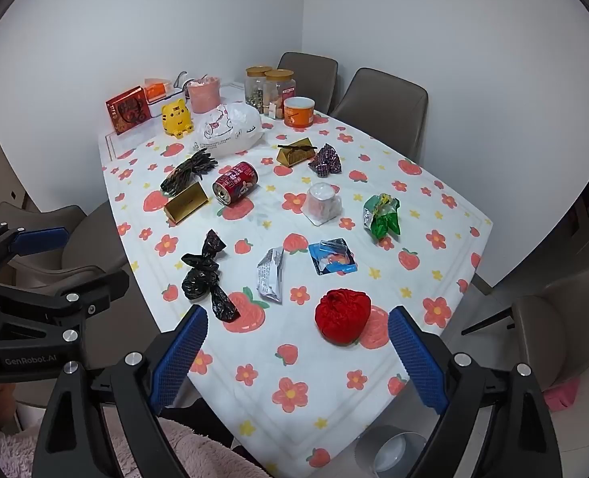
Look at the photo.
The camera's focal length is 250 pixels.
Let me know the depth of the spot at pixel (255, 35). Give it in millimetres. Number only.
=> 1011
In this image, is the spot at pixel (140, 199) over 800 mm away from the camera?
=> no
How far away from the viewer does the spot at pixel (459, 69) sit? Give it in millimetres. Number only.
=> 700
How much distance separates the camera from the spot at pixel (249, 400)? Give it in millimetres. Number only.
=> 310
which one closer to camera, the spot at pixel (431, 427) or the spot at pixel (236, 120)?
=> spot at pixel (236, 120)
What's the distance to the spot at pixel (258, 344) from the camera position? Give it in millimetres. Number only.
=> 367
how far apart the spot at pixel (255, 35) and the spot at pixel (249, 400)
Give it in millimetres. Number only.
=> 1551
